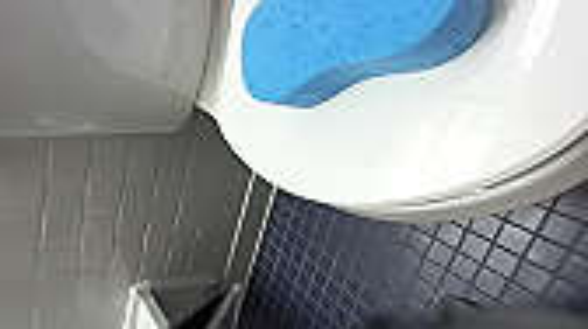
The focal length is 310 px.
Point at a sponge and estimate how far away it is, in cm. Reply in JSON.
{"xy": [351, 43], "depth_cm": 25.9}
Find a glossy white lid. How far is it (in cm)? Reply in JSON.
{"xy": [421, 148], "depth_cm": 26.9}
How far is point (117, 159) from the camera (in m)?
0.74
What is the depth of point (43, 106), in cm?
48.1
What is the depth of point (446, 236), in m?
0.68
